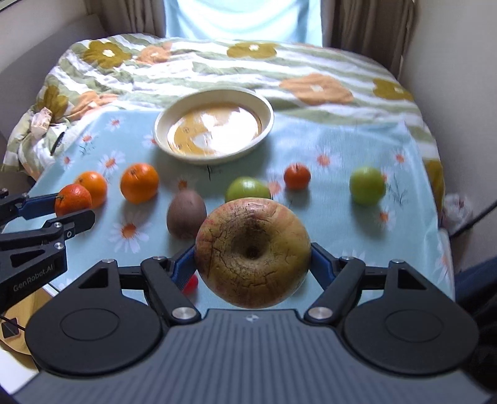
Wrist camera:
Q1. In terms of depth, which comes first from the camera: the flowered striped quilt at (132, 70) or the bowl?
A1. The bowl

Q2. Is the breadth of the red cherry tomato at (297, 174) smaller than 6 cm? (Y/N)
A2. Y

Q3. Give the depth of the red cherry tomato at (297, 174) relative to the camera. [cm] A rough figure will do.
A3. 30 cm

Q4. In the actual world, the wrinkled reddish-brown apple at (252, 246) is how far from the bowl at (247, 112)? [cm] A rough figure will do.
A4. 34 cm

Q5. Which is the more distant of the daisy-print blue cloth and the wrinkled reddish-brown apple?
A5. The daisy-print blue cloth

